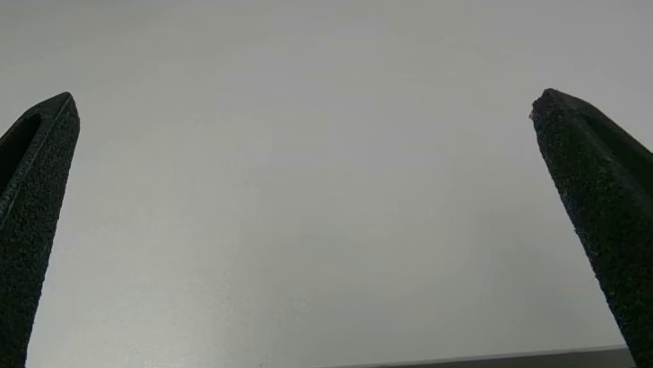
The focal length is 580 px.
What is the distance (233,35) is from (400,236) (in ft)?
0.64

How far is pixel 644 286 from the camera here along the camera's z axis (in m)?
0.09

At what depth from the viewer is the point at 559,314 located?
237 millimetres

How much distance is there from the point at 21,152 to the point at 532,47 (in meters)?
0.32

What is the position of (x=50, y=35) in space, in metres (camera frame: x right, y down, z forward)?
(-0.205, -0.109, 0.402)

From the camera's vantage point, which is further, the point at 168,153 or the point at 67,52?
the point at 67,52

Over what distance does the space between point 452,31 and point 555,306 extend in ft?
0.63

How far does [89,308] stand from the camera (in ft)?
0.82

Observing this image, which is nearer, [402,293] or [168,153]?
[402,293]

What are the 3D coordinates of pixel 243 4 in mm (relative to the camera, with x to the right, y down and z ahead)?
(-61, -131, 409)

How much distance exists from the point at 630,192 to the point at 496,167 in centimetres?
19.9

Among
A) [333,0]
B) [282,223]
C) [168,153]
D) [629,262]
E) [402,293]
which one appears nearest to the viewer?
[629,262]

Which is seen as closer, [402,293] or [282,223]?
[402,293]

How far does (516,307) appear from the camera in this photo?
0.24 metres

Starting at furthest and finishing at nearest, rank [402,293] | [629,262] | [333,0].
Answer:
[333,0], [402,293], [629,262]

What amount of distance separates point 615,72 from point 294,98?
0.18 m

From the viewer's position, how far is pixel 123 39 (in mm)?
391

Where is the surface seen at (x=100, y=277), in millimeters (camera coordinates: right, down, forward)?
(-104, 43, 262)

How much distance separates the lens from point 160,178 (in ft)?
0.98

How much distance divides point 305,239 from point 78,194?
0.412 ft

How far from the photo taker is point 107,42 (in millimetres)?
389

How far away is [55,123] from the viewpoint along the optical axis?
0.10 m

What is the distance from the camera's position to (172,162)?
1.006 feet
